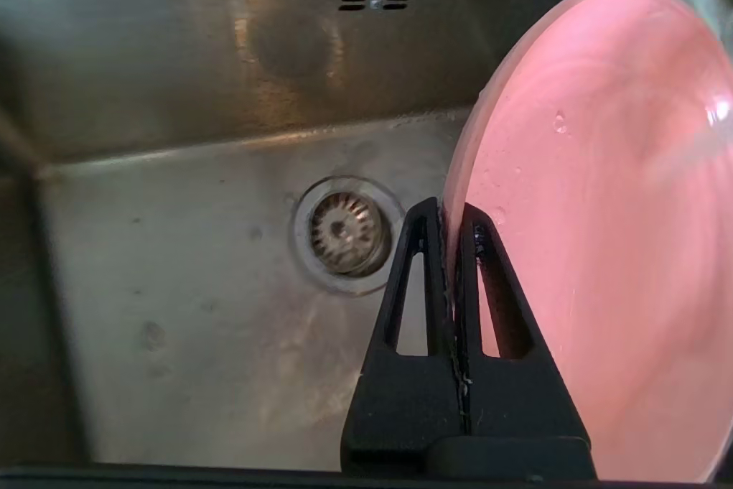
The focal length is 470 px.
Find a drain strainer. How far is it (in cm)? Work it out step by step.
Location: (349, 213)
Edge pixels: (329, 288), (358, 178)
Size in pixels = √((358 - 329)² + (288 - 178)²) = 114 px
Real size ≈ 11.1 cm
Distance = focal length × real size / size in pixels = 470 × 11.1 / 114 = 45.8 cm
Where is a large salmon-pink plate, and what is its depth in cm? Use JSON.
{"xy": [636, 247], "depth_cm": 19.7}
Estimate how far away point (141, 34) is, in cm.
26.2
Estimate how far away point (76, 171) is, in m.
0.367
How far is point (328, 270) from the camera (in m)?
0.437
